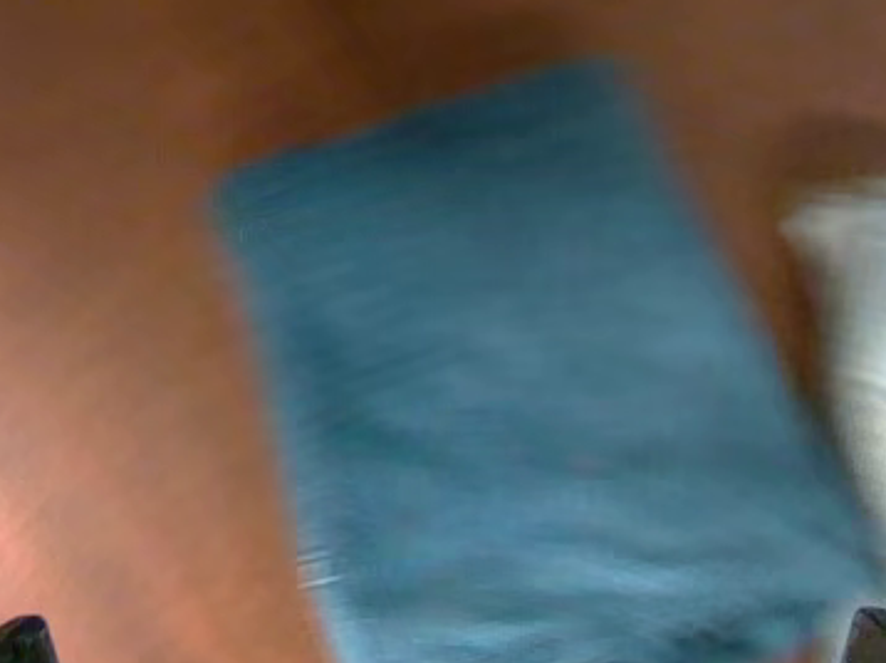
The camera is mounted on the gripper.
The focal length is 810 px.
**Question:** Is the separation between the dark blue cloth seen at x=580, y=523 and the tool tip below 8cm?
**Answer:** No.

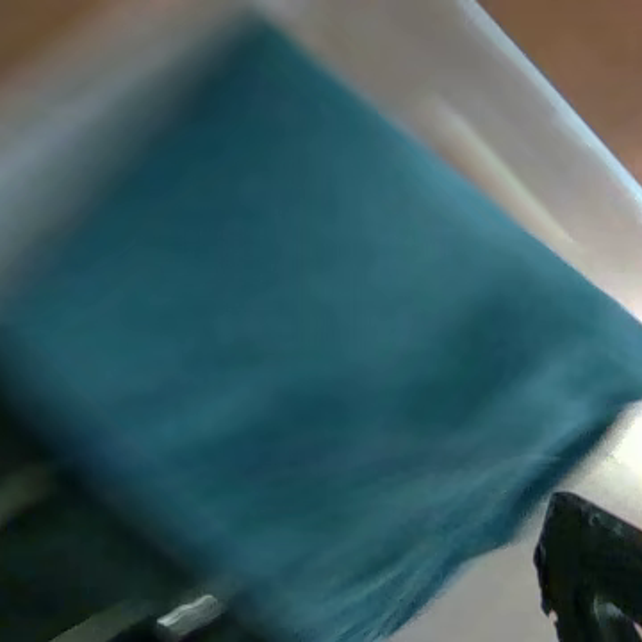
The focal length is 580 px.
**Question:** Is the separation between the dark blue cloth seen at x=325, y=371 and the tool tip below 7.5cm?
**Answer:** No.

